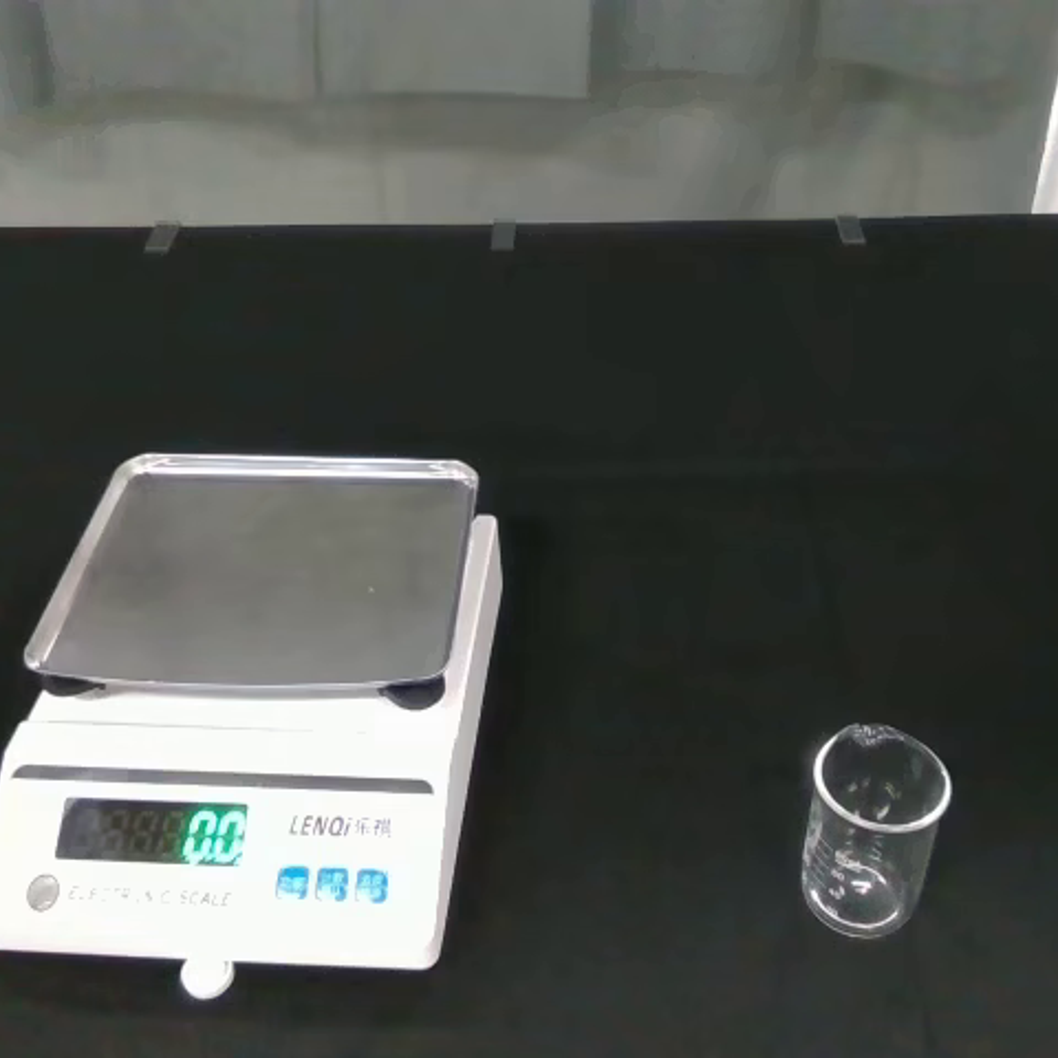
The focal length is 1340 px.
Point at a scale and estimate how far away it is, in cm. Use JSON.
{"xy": [256, 704], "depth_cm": 57.8}
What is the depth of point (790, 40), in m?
1.053
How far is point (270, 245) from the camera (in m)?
1.006
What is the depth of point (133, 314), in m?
0.933
